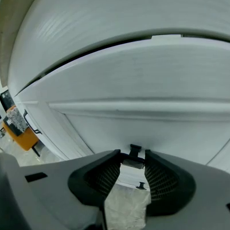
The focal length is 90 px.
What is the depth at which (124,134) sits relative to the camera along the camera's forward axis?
0.348 ft

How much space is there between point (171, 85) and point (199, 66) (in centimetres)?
2.1

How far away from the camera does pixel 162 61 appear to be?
0.125 feet

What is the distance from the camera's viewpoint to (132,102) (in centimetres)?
6.7

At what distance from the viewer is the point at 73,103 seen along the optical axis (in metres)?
0.110

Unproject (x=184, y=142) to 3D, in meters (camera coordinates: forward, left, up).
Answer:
(0.078, -0.079, -0.035)

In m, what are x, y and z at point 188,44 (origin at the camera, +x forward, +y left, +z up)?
(0.025, -0.036, 0.036)

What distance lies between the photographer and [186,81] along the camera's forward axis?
3.8 cm

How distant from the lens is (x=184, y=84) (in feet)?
0.131

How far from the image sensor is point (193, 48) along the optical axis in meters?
0.025

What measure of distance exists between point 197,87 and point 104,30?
72mm

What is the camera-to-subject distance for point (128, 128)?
0.099 m

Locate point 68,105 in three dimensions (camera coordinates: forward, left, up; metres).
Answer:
(0.115, 0.064, 0.012)

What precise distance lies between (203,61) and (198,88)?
17mm

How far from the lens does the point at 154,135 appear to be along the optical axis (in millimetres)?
89
